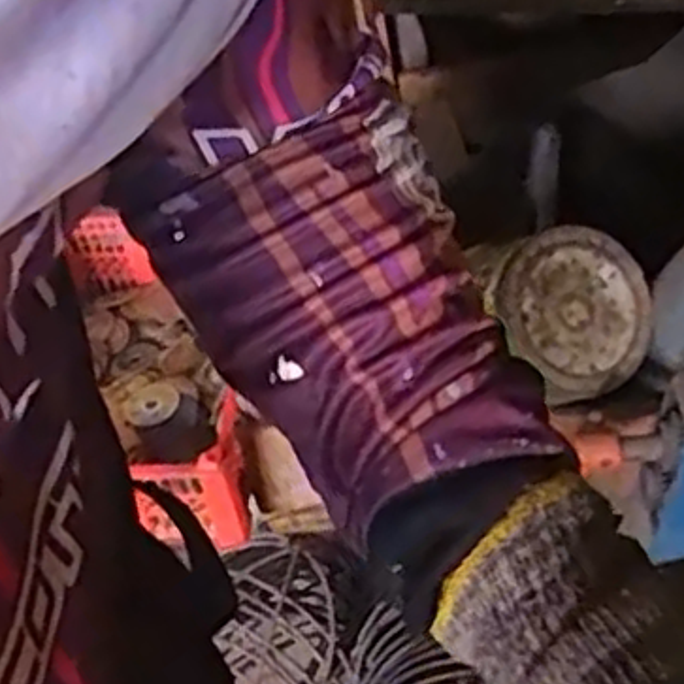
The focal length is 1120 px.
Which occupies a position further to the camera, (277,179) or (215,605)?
(215,605)

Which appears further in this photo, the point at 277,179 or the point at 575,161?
the point at 575,161

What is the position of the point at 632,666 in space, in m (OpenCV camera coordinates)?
(0.071, 0.080, 0.269)

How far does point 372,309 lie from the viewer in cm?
34.3

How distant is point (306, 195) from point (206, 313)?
0.05 m

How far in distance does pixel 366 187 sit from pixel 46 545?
14.4 centimetres

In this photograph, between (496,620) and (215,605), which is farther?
(215,605)

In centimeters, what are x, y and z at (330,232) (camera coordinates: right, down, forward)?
(-0.3, -3.4, 34.9)

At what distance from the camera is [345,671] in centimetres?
119.0

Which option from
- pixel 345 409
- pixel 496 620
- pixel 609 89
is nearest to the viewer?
pixel 496 620

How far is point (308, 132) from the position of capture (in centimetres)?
36.0

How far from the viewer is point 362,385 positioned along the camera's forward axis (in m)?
0.34

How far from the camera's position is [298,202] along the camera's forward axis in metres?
0.35

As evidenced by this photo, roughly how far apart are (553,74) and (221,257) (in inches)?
53.42

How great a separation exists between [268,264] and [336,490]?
0.08 meters

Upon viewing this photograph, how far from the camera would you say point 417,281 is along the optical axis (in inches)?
13.74

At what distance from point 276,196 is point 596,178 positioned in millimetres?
1268

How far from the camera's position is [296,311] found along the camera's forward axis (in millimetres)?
348

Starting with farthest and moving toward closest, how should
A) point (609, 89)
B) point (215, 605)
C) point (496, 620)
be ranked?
point (609, 89) > point (215, 605) > point (496, 620)

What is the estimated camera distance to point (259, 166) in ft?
1.16

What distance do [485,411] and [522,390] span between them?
1.7 centimetres

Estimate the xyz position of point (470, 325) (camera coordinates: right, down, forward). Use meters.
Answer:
(0.040, -0.005, 0.348)

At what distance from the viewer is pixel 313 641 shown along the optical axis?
1.21 meters
